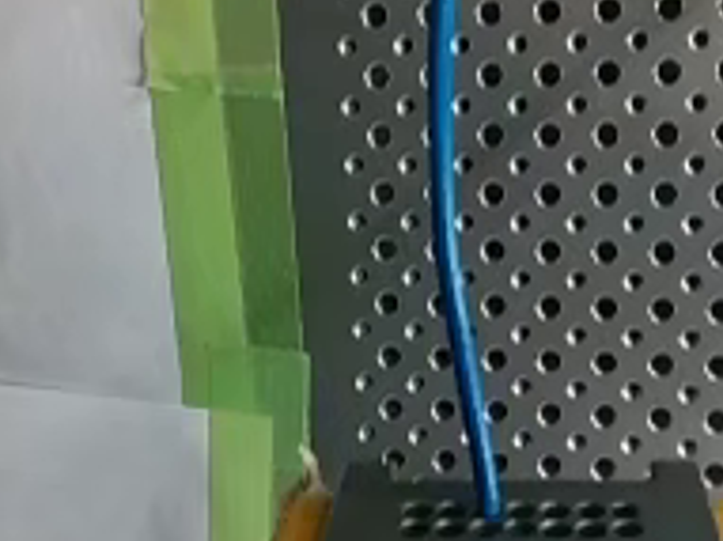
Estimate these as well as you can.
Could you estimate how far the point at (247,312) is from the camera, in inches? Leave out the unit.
17.2
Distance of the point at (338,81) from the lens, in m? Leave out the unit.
0.411
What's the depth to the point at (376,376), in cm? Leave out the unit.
42.6
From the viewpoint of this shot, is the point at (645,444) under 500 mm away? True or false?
true
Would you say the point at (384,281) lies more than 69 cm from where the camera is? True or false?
false
